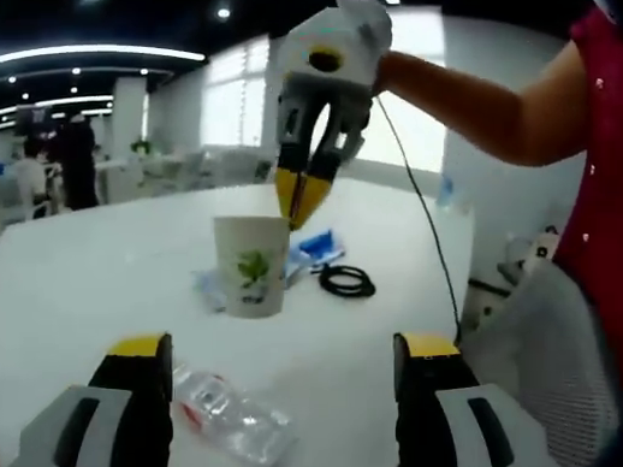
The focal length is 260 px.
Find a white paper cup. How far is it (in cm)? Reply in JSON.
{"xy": [253, 243], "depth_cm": 18.5}
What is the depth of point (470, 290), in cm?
178.7
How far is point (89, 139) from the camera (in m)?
1.878
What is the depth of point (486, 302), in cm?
157.5
